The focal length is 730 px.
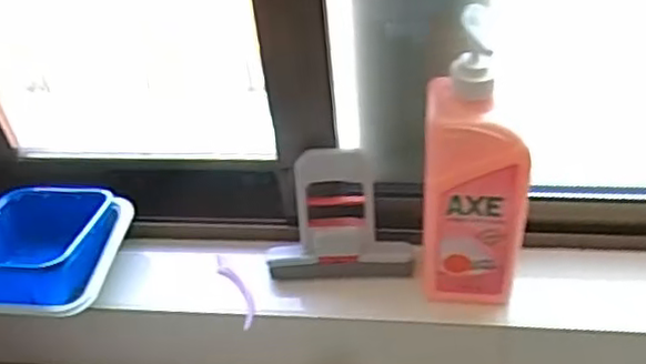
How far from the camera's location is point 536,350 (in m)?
0.84

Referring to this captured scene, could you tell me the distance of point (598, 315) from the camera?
2.660 feet

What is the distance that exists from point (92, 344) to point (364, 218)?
1.116ft

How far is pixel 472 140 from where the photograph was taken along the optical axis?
55.5 cm

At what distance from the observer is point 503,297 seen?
0.67 m

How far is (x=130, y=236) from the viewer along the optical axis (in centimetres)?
72.5

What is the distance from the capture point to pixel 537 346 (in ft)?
2.77

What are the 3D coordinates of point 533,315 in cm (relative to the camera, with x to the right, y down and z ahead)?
(24.1, 15.3, 83.0)

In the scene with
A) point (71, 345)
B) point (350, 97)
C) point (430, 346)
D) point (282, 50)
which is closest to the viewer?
point (282, 50)

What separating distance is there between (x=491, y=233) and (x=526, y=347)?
11.69 inches

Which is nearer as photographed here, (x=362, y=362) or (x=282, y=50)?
(x=282, y=50)

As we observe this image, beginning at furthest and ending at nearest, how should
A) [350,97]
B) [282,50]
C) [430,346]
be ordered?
[430,346], [350,97], [282,50]

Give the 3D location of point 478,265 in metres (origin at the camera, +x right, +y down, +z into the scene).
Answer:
(0.140, 0.075, 0.649)

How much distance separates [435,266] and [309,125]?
6.83 inches

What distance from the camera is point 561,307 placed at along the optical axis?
2.710 ft

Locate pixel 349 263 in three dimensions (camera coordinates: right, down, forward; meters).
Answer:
(0.025, 0.079, 0.701)

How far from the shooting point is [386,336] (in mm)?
881

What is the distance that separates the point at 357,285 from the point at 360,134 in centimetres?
14.9

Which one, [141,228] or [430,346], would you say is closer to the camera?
[141,228]

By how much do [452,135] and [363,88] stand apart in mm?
153

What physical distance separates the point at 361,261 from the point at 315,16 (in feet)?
0.78

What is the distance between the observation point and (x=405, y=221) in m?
0.72

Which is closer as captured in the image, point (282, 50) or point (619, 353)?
point (282, 50)
